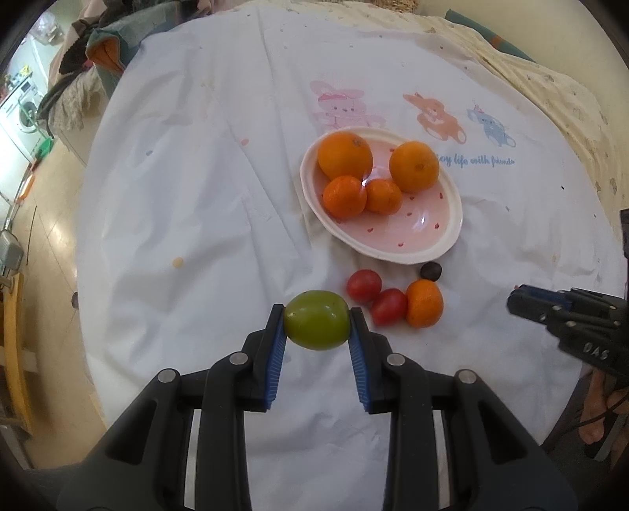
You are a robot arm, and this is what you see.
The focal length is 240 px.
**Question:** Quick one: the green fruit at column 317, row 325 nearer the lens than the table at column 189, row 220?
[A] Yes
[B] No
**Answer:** A

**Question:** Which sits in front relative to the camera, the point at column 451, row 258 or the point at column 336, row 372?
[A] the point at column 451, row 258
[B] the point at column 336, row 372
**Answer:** B

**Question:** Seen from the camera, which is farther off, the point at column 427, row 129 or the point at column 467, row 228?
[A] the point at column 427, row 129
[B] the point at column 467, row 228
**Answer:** A

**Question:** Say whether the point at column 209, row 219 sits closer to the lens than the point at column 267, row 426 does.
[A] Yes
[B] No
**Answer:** B

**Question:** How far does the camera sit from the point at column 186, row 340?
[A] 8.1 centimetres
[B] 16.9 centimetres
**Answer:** B

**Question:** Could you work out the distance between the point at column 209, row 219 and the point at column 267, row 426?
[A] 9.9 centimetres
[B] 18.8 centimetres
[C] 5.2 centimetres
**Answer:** B

